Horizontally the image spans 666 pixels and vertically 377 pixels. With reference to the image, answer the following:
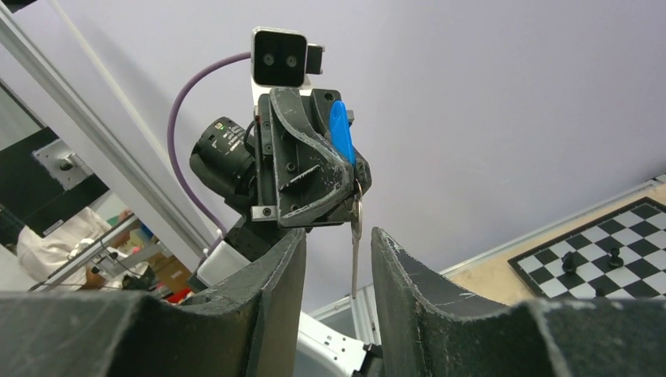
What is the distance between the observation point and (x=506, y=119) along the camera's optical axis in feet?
2.328

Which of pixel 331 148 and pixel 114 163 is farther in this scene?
pixel 114 163

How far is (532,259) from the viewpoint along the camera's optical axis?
71.9 cm

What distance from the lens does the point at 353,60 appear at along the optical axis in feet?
2.091

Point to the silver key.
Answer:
(354,258)

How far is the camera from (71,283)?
1322mm

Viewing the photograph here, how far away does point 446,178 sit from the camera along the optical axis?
764 millimetres

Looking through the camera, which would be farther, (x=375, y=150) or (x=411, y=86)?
(x=375, y=150)

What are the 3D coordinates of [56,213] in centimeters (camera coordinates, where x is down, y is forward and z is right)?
(5.3, 89.6, -75.1)

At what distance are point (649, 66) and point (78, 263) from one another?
4.831 feet

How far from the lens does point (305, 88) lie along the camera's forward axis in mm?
288

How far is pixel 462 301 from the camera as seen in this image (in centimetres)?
7.1

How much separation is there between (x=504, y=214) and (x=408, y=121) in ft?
1.135

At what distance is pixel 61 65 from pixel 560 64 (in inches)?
37.61

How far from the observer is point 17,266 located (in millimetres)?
2248

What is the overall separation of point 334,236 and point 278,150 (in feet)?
1.939

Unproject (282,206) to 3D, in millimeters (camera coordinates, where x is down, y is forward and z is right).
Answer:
(9, 228, -38)

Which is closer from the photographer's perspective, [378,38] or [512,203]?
[378,38]
